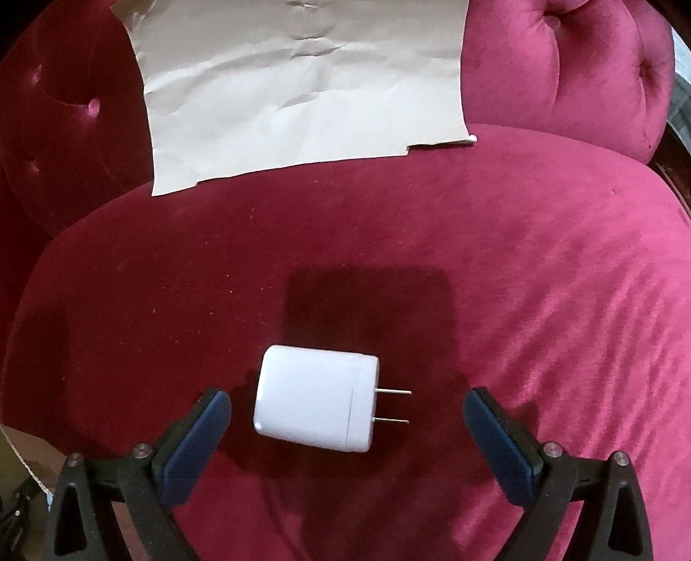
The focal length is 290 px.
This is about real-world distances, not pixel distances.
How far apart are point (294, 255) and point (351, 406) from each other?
4.01 inches

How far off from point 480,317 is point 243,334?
133 millimetres

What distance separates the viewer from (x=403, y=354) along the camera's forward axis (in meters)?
0.14

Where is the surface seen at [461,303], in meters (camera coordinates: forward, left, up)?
(0.145, -0.063, -0.012)

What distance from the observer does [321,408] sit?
10.6 cm

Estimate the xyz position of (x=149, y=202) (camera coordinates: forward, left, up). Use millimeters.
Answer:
(241, 207, 88)

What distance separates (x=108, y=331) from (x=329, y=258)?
0.19 meters

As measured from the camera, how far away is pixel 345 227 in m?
0.18

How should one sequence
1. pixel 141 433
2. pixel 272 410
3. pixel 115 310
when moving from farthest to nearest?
pixel 115 310 → pixel 141 433 → pixel 272 410

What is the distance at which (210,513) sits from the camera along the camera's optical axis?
0.10m

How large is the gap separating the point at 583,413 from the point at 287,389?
0.529 ft

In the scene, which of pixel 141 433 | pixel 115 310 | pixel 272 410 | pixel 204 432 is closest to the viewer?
pixel 204 432

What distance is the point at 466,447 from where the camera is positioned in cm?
11.0

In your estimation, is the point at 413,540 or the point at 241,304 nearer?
the point at 413,540

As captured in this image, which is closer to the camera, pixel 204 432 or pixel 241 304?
pixel 204 432

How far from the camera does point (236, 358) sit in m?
0.15

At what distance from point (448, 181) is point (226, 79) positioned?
21.7cm

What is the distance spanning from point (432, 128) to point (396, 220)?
110 mm

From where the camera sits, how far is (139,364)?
0.503 feet

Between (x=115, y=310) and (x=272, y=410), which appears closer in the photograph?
(x=272, y=410)

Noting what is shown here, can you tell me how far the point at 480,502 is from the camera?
9.5cm

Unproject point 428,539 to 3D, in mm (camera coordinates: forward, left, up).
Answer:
(90, -40, -124)

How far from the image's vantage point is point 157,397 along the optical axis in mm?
141
